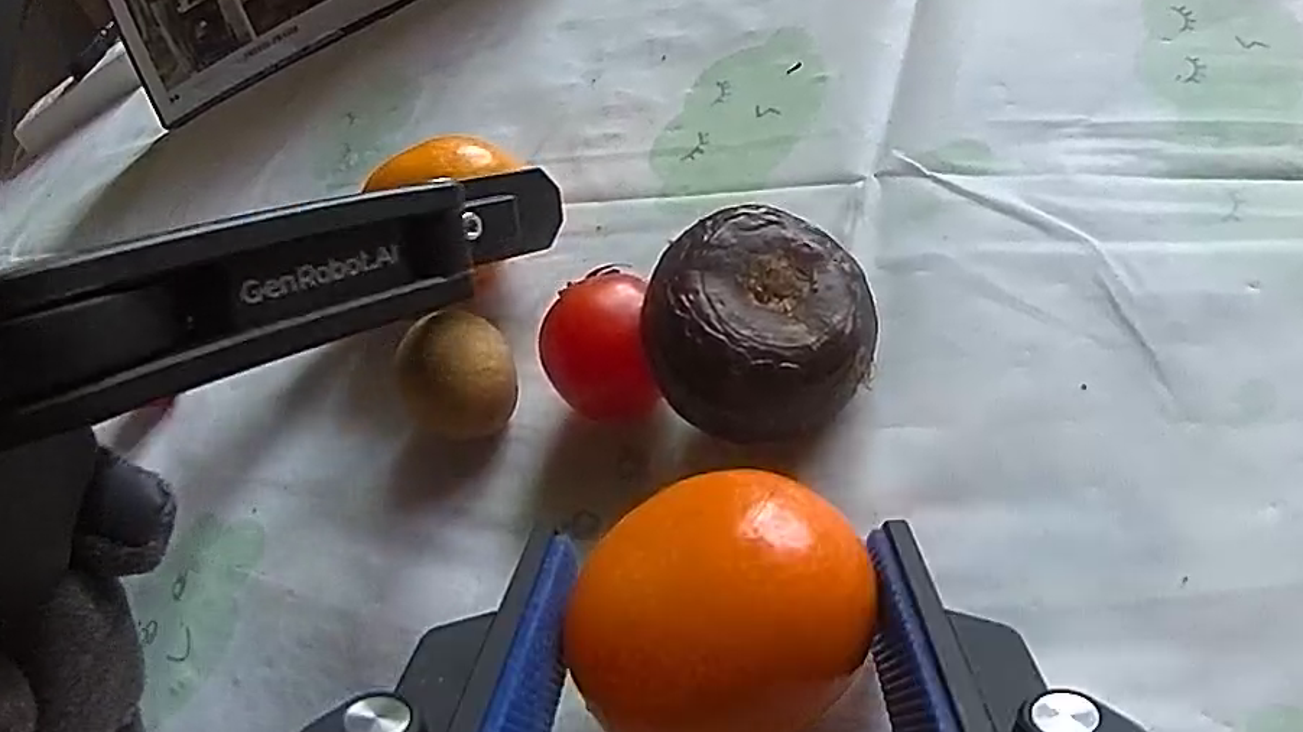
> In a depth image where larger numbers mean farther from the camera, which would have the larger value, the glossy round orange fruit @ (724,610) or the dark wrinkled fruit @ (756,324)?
the dark wrinkled fruit
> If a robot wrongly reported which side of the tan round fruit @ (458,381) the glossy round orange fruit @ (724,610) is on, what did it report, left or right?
left
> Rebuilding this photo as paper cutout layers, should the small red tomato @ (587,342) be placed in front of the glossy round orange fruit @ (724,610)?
no
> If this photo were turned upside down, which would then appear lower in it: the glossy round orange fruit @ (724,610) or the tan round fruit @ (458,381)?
the tan round fruit
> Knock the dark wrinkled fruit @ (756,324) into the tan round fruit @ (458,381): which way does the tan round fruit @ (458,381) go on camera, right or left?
left
